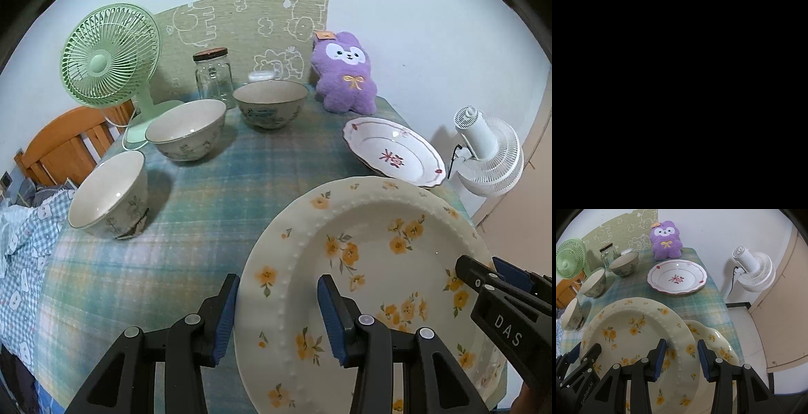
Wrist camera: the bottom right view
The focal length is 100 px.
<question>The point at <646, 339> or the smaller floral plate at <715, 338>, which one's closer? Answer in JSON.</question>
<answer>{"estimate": "point at <646, 339>"}</answer>
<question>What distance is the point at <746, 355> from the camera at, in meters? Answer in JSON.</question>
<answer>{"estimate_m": 0.834}</answer>
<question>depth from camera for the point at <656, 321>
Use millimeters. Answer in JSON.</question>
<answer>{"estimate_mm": 129}</answer>
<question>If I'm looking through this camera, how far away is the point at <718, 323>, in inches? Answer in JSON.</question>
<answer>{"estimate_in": 8.5}</answer>
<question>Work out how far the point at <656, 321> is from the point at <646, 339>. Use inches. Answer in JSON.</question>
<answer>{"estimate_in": 1.3}</answer>
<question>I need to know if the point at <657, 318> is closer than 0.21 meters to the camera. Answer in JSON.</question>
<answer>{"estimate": true}</answer>
